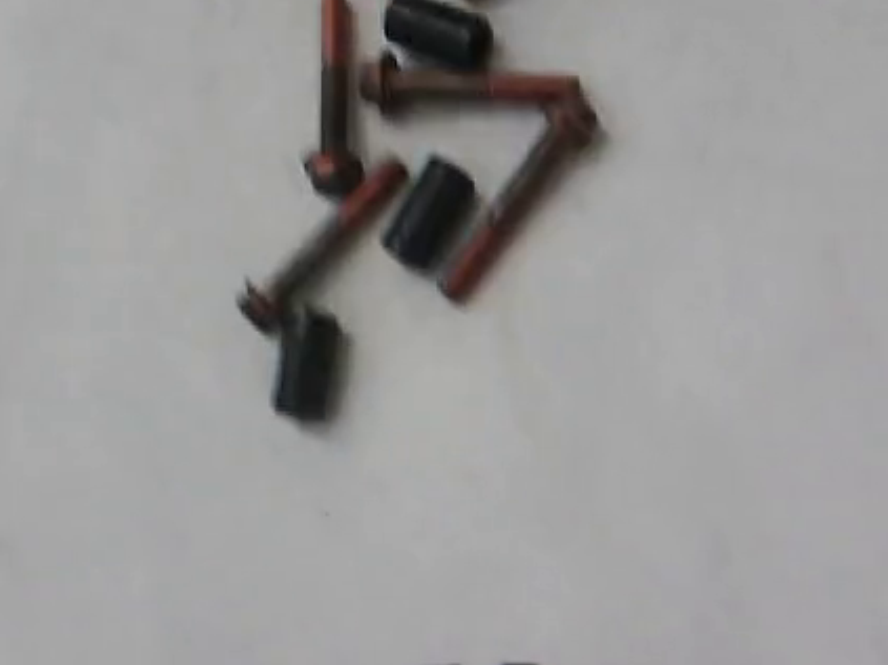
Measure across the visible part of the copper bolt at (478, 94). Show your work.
True size ≈ 6.6 cm
Edge pixels: (359, 79), (550, 104)
Size in the image = sqrt((550 - 359)^2 + (104 - 79)^2) = 193 px
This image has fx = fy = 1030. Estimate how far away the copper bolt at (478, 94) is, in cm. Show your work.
Distance = focal length * true size / size in the image = 1030 * 6.6 / 193 = 35.2 cm
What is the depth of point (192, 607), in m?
0.357
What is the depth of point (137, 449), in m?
0.375
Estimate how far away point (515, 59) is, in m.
0.352
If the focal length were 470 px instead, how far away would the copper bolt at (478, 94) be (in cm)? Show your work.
Distance = focal length * true size / size in the image = 470 * 6.6 / 193 = 16.1 cm
